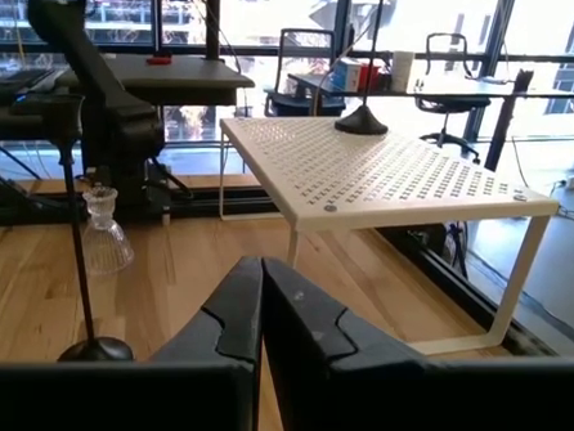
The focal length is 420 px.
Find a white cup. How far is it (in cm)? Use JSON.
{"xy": [403, 57], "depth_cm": 223.2}
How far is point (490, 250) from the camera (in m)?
2.36
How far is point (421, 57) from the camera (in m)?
3.65
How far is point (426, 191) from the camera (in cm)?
35.3
